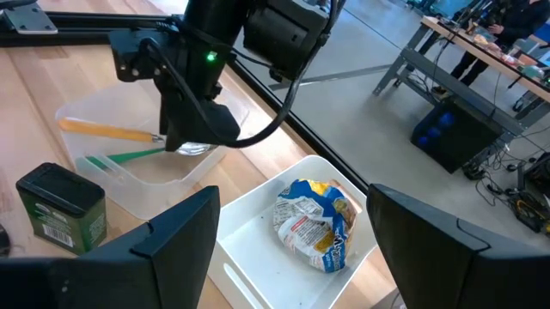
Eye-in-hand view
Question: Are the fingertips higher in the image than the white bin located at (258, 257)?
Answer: yes

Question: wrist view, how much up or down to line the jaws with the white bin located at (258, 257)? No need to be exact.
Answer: down 7 in

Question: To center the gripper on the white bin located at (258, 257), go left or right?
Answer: left

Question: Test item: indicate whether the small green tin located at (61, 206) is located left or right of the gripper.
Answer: left

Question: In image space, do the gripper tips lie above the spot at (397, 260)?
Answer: yes

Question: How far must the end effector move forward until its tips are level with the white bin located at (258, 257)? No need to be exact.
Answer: approx. 7 in

